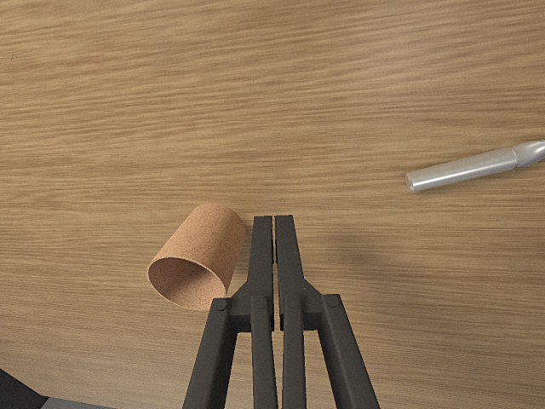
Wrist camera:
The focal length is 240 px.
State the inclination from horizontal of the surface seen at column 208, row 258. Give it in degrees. 89
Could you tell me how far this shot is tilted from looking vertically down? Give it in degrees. 35
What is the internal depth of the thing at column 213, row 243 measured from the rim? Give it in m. 0.057
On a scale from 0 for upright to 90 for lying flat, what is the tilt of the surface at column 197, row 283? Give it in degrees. 2
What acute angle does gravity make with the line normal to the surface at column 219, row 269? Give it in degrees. 89
